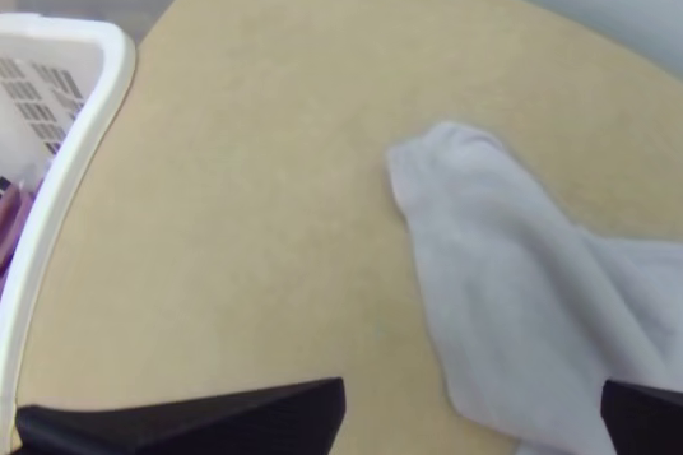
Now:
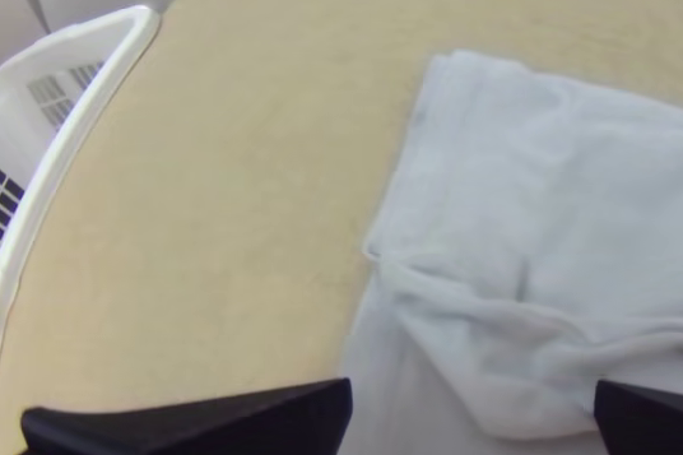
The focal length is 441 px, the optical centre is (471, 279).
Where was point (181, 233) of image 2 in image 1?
hidden
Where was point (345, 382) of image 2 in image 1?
on the gripper
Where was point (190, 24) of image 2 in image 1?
[174, 84]
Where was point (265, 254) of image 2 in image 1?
out of view
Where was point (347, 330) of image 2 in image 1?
out of view
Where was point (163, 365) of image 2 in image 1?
out of view
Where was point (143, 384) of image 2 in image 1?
out of view
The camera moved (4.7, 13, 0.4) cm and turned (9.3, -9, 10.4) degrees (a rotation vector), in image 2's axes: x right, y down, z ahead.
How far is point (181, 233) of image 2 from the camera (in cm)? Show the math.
Same point in image 1: hidden, so can't triangulate
Depth: about 16.3 cm
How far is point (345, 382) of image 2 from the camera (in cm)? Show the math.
Same point in image 1: it moves with the camera, so can't triangulate
Depth: about 10.2 cm
